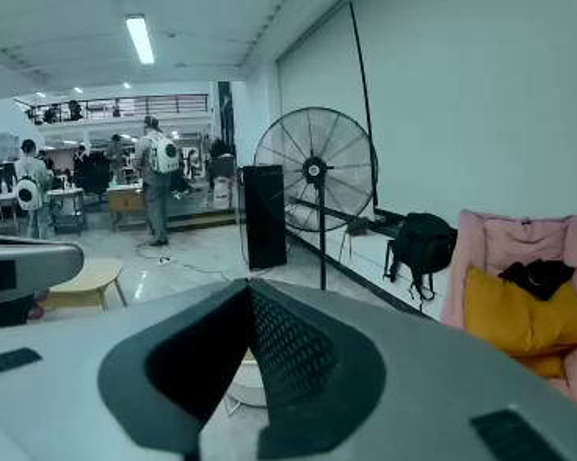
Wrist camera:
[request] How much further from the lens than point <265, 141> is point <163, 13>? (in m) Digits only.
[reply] 0.24
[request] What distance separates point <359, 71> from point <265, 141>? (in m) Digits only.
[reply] 1.20
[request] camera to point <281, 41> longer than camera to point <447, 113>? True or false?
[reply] true
